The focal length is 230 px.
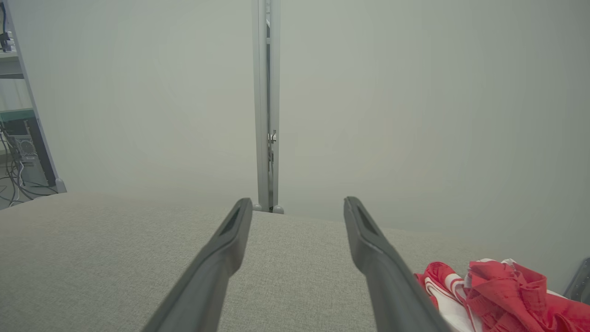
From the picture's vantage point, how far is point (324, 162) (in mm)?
716

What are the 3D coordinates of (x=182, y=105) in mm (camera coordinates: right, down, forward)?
(-377, -262, 754)

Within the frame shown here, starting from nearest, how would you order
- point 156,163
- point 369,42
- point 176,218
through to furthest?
point 176,218 → point 369,42 → point 156,163

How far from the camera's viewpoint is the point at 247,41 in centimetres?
65.9

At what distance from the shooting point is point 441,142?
62.6 cm

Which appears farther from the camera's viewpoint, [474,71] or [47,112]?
[47,112]

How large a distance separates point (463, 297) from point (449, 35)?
616 mm

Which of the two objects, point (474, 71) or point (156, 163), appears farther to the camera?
point (156, 163)

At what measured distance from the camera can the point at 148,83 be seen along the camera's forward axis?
2.476ft

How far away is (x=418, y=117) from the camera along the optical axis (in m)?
0.624

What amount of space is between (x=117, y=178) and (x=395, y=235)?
40.65 inches

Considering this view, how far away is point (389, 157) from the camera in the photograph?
669 millimetres

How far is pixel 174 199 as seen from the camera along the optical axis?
868mm

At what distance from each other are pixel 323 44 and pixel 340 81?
0.359 feet

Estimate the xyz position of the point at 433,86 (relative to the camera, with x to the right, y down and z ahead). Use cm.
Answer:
(36.5, -25.9, 59.5)

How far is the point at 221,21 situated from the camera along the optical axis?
0.654 m

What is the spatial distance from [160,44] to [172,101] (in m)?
0.173

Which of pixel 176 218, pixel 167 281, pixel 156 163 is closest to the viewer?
pixel 167 281

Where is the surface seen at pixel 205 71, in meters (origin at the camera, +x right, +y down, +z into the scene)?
(-0.280, -0.353, 0.706)

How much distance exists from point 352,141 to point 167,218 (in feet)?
1.724

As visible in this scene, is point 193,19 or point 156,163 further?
point 156,163

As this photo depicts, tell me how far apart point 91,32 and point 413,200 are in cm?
119.7

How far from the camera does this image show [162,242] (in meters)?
0.389
